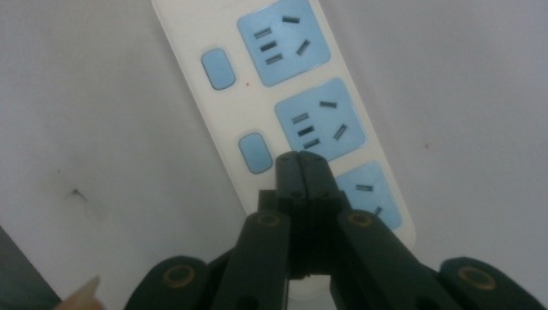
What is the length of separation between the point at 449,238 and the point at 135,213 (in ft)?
0.605

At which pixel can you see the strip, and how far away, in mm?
(194, 71), 128 mm

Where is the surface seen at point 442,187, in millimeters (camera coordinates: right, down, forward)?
(100, 20, 164)

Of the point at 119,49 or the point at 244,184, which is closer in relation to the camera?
the point at 244,184

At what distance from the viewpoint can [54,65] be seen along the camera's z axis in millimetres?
152

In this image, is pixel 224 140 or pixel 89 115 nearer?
pixel 224 140

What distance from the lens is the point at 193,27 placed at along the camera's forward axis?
0.126 m

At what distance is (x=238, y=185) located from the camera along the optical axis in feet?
0.432

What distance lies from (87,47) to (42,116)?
0.150 feet

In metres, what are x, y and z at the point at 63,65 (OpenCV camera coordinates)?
(-0.115, -0.049, 0.152)

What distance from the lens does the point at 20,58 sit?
15.1cm

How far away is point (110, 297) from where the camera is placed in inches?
6.35

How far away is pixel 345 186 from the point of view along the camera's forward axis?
0.432ft

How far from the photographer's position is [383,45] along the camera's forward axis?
0.158 metres

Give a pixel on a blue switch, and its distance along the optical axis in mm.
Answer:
(256, 153), 130 mm

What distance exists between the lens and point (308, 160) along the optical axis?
94mm

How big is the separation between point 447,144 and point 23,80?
240mm
